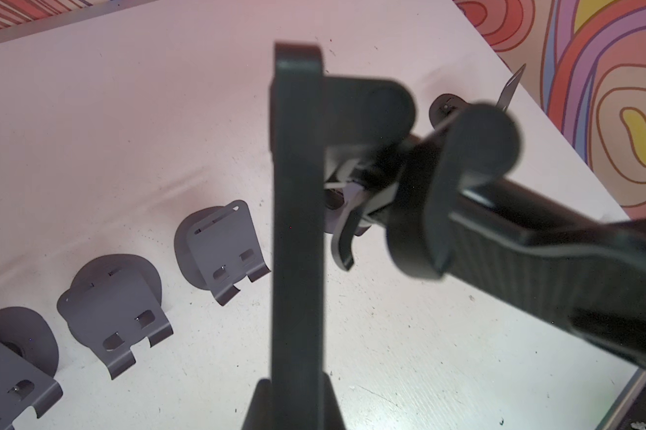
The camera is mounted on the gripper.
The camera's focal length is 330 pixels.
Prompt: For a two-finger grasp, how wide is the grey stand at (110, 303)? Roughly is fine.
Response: 0.09m.

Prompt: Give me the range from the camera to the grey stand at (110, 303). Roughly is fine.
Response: 0.26m.

